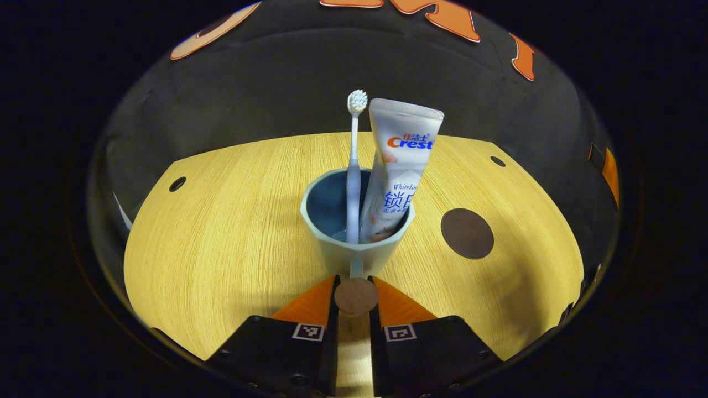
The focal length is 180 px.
> Camera distance of the spot at pixel column 275, row 179, in inches? Digits only.
11
> Which object, the spot at pixel column 400, row 292 or the spot at pixel column 492, row 174, has more distance to the camera?
spot at pixel column 492, row 174
> How much distance lies between the spot at pixel column 275, row 179 and the spot at pixel column 482, row 288, point to point, in inches? Digits only.
15
> Compared with the spot at pixel column 317, row 331, is the spot at pixel column 482, row 288 closer to the camera?
no
> I want to know how far the spot at pixel column 302, row 146 is from the camera. [inches] Digits only.
14
> Roughly how far is the spot at pixel column 404, row 326 from the spot at pixel column 302, row 146 in the actual scene, in inches? Digits only.
15
